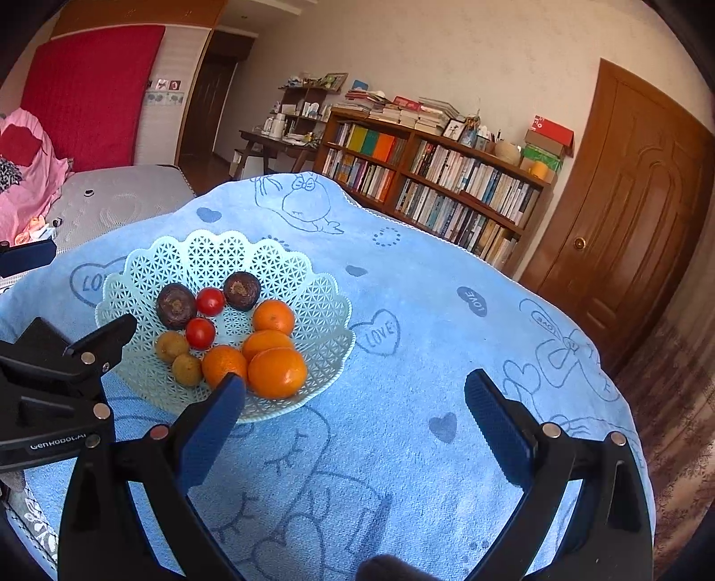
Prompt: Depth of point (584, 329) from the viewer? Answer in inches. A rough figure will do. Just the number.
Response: 42

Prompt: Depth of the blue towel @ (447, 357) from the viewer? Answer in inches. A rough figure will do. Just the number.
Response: 12

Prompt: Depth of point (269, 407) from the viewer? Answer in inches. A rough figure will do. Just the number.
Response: 7

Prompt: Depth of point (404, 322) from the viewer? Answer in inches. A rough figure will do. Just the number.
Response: 13

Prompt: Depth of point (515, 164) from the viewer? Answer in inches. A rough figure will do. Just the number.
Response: 42

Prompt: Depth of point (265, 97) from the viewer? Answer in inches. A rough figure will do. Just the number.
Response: 115

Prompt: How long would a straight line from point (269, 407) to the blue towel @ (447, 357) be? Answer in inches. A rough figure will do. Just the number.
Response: 9

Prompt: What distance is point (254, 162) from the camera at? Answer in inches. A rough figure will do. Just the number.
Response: 108

